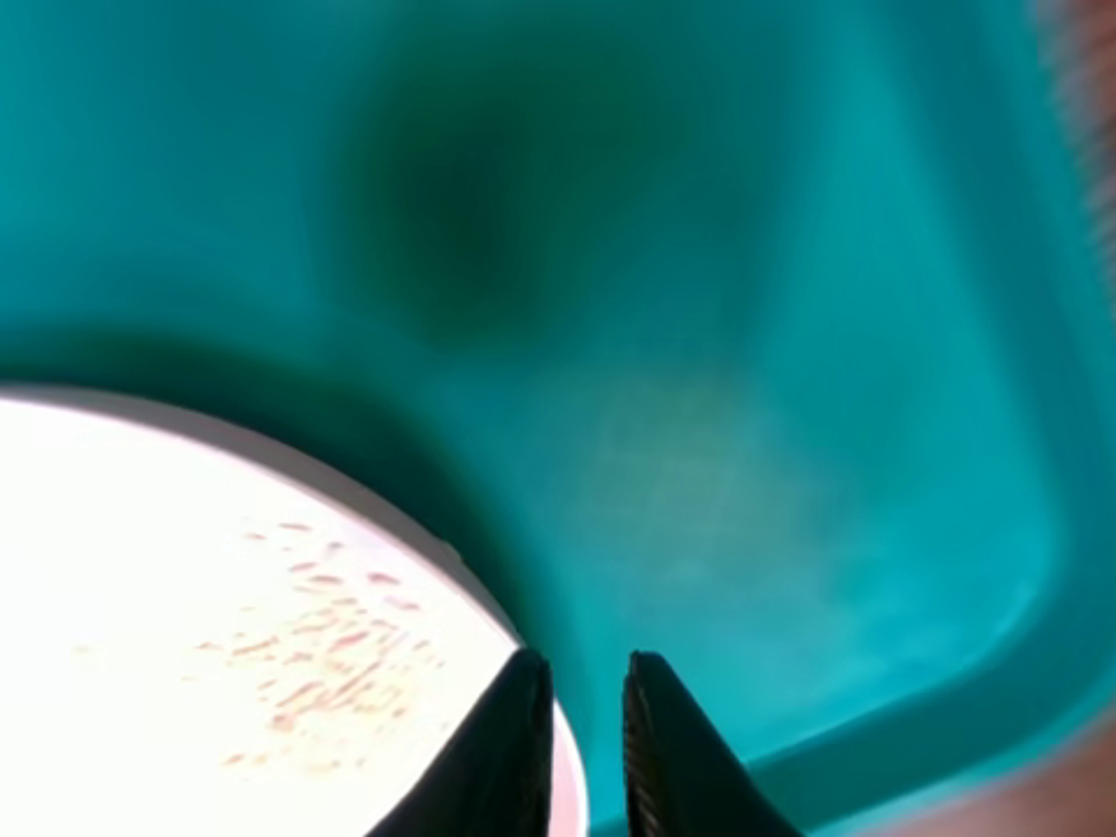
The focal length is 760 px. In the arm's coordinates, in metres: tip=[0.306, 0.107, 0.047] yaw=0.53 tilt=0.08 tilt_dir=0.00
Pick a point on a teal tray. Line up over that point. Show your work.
Teal tray: pixel (628, 266)
Where the gripper would land: (565, 476)
Error right in the picture ≈ 0.012 m
Error up in the picture ≈ 0.040 m
Picture right, in the arm's axes = (cos(yaw), sin(yaw)) = (cos(0.53), sin(0.53)) = (0.863, 0.506)
Picture up, in the arm's axes = (-sin(yaw), cos(yaw)) = (-0.506, 0.863)
Move = error right * picture right + error up * picture up = 0.012 * (0.863, 0.506) + 0.040 * (-0.506, 0.863) = (-0.010, 0.041) m
Goal = tip + move = (0.306, 0.107) + (-0.010, 0.041) = (0.296, 0.148) m
Distance to move = sqrt((-0.010)^2 + 0.041^2) = 0.042 m
Lined up before the move (within 0.02 m)? 0.042 >= 0.02, so no
